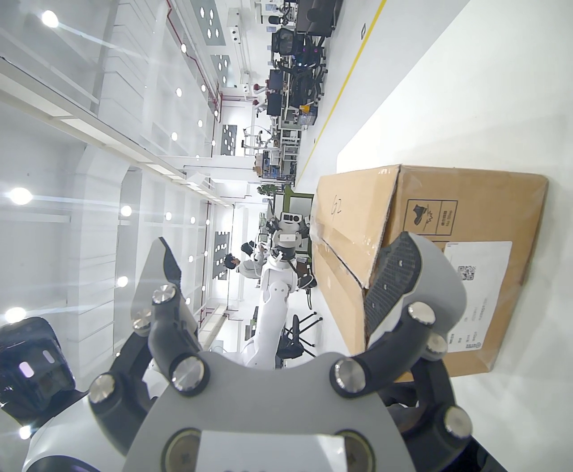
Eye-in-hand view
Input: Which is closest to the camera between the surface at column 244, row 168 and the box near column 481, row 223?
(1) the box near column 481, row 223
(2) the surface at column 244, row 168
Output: 1
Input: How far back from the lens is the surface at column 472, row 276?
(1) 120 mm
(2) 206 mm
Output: 2
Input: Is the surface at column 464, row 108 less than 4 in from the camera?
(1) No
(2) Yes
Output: 1
